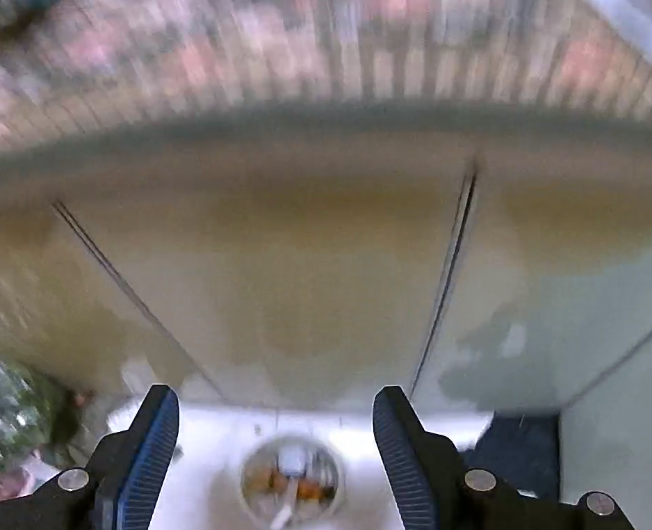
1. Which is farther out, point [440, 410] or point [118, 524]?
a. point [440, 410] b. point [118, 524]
a.
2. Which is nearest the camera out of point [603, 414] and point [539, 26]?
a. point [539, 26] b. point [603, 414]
a.
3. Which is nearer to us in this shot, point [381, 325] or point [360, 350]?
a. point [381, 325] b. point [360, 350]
a.
